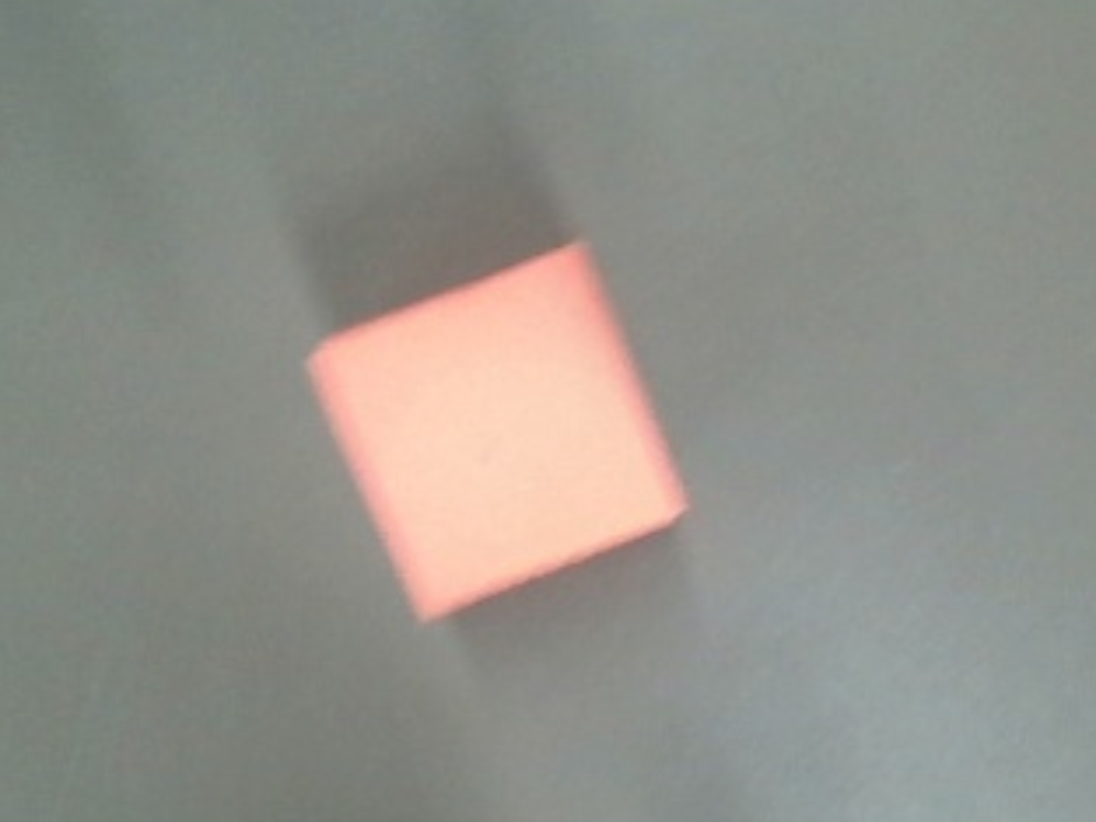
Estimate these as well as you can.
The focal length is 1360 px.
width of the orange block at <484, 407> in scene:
6.2cm
